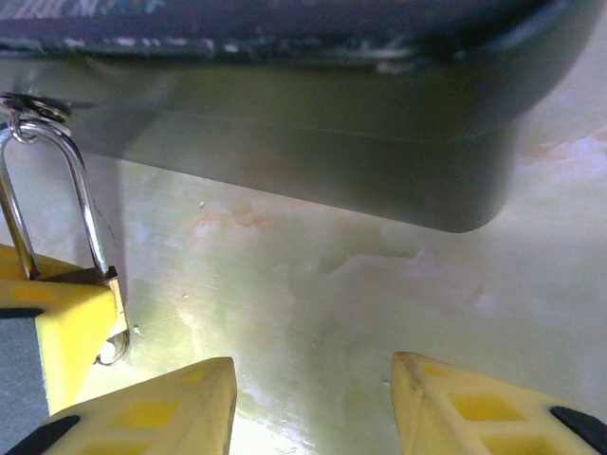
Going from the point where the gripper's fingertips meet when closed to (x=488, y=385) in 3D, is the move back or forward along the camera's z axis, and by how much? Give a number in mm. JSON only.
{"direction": "back", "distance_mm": 21}

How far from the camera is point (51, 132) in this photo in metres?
0.104

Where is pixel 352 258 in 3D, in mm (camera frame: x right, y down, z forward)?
(14, 9, 116)

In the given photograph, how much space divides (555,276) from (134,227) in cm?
15.1

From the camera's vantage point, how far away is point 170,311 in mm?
140

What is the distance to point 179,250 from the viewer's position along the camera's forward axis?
0.144 metres

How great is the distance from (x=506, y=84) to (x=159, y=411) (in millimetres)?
79

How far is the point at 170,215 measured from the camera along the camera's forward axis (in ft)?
0.491

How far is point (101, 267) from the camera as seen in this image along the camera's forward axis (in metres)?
0.128

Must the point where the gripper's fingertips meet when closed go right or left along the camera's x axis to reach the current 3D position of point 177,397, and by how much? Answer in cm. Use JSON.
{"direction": "left", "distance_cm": 2.7}

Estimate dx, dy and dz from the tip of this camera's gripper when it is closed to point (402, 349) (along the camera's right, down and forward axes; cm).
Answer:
(2.6, -0.2, 1.2)

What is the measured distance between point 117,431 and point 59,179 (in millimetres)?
165

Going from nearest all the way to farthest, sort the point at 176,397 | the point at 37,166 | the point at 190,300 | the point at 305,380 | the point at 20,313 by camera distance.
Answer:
the point at 176,397, the point at 20,313, the point at 305,380, the point at 190,300, the point at 37,166

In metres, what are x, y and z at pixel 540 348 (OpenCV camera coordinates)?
(0.059, 0.030, 0.092)

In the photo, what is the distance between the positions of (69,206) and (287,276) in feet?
0.406

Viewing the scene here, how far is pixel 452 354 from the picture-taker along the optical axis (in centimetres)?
10.0

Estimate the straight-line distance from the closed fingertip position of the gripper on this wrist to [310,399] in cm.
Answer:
2.6

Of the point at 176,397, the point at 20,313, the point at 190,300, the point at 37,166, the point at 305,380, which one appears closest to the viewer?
the point at 176,397

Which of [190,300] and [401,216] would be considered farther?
[190,300]

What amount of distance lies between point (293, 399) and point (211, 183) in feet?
0.275

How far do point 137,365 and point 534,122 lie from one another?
0.521 feet

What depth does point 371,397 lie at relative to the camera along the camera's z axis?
0.106m

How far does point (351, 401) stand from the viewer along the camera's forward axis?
108 millimetres

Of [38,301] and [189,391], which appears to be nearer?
[189,391]

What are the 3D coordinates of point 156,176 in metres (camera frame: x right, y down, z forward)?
(-0.064, -0.022, 0.157)

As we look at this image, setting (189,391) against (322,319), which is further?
(322,319)

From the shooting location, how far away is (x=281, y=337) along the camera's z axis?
0.395 ft
